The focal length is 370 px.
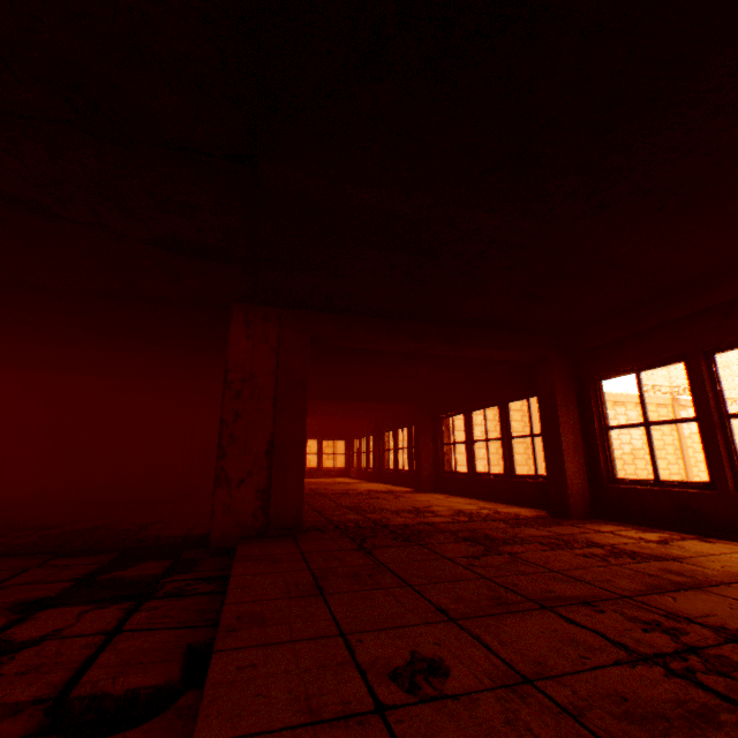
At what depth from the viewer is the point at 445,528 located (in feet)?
14.2

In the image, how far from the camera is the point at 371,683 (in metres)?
1.30

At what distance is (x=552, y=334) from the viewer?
5695mm

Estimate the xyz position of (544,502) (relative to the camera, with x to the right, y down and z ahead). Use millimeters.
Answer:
(2954, 2238, 6199)

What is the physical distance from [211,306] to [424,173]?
3.21 meters

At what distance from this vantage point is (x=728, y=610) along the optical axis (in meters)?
1.93

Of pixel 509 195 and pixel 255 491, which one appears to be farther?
pixel 255 491

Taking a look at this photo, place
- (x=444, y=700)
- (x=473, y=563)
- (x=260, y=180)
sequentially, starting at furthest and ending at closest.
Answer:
(x=473, y=563) → (x=260, y=180) → (x=444, y=700)

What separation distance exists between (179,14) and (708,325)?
5.30 m

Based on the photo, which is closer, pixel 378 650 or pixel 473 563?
pixel 378 650

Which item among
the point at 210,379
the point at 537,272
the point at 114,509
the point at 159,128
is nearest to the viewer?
the point at 159,128

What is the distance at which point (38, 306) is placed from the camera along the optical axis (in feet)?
15.0

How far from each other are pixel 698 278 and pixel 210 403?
29.4ft

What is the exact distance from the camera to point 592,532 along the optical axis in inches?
161

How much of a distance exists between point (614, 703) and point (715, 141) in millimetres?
3000

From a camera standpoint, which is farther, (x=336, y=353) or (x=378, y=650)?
(x=336, y=353)

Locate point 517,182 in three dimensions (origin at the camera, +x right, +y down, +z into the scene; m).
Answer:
(1.04, -1.30, 2.58)

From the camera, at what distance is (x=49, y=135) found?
2195 millimetres

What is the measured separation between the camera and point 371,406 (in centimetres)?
1290

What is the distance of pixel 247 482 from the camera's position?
407cm

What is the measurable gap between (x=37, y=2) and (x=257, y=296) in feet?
9.93

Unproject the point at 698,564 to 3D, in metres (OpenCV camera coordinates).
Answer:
(2.49, 1.48, 2.79)

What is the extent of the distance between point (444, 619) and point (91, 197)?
3.63 m
